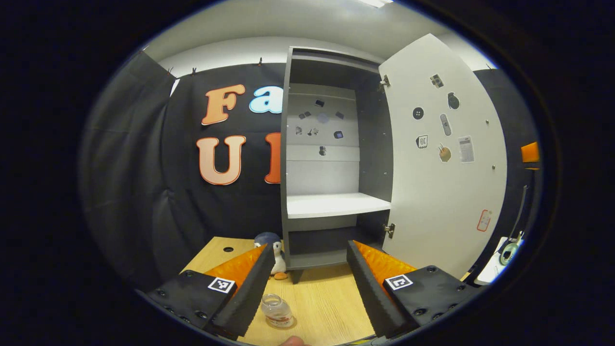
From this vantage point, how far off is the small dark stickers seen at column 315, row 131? 27.4 inches
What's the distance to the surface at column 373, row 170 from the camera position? 23.3 inches
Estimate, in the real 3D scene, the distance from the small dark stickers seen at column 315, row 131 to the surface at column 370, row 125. 9.9 inches
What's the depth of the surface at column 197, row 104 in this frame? 28.7 inches
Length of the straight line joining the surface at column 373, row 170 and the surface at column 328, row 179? 8.3 inches
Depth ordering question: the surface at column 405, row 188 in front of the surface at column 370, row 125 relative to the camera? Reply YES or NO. YES
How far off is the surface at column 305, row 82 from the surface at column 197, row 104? 27.8 inches
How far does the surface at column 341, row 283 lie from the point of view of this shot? 17.2 inches
